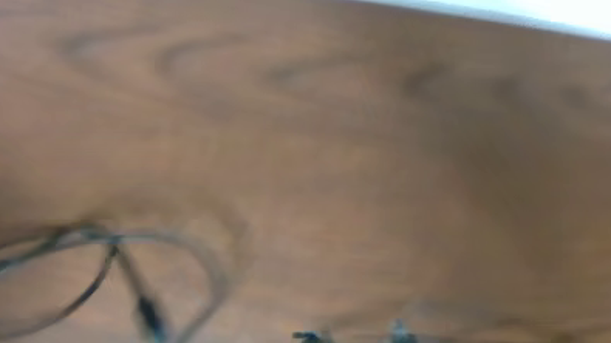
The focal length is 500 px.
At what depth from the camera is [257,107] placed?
1.593ft

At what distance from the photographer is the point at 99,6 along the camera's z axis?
1.697 feet

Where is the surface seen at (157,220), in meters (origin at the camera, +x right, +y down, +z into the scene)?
(-0.129, 0.043, 0.451)

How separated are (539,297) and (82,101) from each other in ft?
1.49

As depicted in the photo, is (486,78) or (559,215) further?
(486,78)

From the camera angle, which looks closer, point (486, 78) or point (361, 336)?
point (361, 336)

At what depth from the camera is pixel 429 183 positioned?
0.46 metres

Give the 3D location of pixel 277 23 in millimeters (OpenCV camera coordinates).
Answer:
(-26, -147, 514)

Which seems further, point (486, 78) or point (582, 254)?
point (486, 78)

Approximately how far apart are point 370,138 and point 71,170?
0.890 feet

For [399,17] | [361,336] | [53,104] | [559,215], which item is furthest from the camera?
[399,17]

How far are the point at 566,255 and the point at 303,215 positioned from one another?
0.25 meters

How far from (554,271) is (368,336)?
0.597 feet

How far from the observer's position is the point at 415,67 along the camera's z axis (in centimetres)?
50.1

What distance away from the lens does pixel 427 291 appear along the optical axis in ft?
1.42

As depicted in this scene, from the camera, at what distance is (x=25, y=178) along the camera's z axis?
462 millimetres

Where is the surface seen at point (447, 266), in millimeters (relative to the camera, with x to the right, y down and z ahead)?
(128, 86, 439)

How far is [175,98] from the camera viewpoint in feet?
1.60

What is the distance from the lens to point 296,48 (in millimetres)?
506

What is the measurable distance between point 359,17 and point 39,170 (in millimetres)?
334

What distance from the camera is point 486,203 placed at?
0.46 metres

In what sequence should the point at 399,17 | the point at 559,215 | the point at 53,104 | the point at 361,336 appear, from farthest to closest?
the point at 399,17 > the point at 53,104 > the point at 559,215 > the point at 361,336

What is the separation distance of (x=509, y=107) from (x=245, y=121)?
260 millimetres
